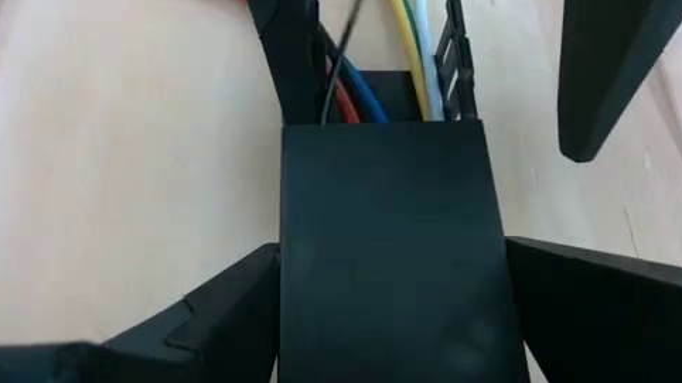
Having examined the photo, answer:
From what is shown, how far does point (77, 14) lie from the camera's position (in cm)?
19.7

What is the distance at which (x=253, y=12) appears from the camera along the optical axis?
0.099 meters

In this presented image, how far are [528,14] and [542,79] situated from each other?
3.6cm

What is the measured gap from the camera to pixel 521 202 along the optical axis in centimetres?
16.6

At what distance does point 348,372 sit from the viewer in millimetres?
91

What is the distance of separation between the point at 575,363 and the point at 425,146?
54 millimetres

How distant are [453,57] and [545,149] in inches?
2.29

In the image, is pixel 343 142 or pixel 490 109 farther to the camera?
pixel 490 109

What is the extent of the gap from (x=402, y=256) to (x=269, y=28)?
5.8 cm

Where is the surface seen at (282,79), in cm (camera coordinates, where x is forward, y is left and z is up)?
(11.0, 1.4, 2.7)

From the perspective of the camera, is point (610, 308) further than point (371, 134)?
No

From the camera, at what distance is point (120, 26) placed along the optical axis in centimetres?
19.5

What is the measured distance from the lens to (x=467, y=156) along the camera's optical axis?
107 mm

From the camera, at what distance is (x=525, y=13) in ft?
0.664

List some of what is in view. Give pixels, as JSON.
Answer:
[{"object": "cables", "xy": [403, 14]}]

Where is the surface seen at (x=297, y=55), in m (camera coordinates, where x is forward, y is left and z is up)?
(0.107, 0.010, 0.032)

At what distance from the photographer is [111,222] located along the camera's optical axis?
16.0 cm

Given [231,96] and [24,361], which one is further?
[231,96]
